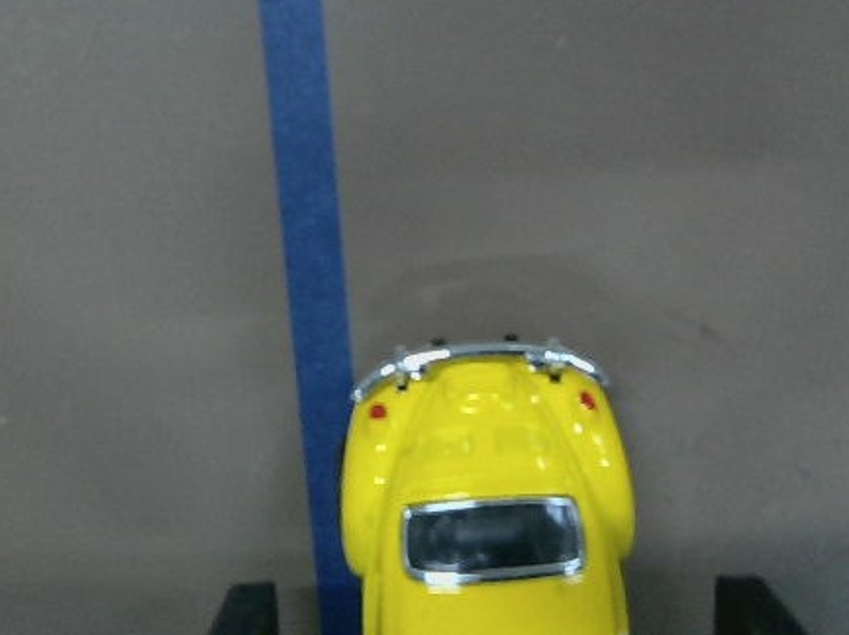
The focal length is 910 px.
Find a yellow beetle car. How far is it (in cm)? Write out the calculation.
Position in the image: (489, 504)
Opposite edges: (346, 548), (630, 548)
Size in pixels = 630 - 346 = 284 px
Real size ≈ 4.3 cm
Depth = focal length × real size / size in pixels = 910 × 4.3 / 284 = 13.8 cm
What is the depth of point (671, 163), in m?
0.150
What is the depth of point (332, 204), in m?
0.153
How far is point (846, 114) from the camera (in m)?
0.148
